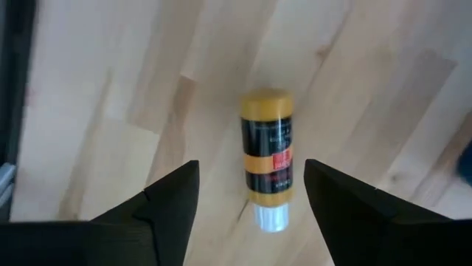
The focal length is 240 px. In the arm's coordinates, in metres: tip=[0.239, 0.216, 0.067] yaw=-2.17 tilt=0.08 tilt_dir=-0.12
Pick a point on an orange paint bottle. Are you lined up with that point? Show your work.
Orange paint bottle: at (267, 157)
Where the gripper would land: (254, 141)
Error right in the image ≈ 0.008 m
Error up in the image ≈ -0.010 m
Image right, in the arm's axes = (cos(yaw), sin(yaw)) = (cos(-2.17), sin(-2.17)) = (-0.564, -0.826)
Image up, in the arm's axes = (-sin(yaw), cos(yaw)) = (0.826, -0.564)
Move = error right · image right + error up · image up = 0.008 · (-0.564, -0.826) + (-0.010) · (0.826, -0.564) = (-0.013, -0.001) m
Target = tip + move = (0.239, 0.216) + (-0.013, -0.001) = (0.226, 0.215) m
Length of the move = √((-0.013)² + (-0.001)²) = 0.013 m
Lined up (within 0.02 m)? 0.013 < 0.02, so yes
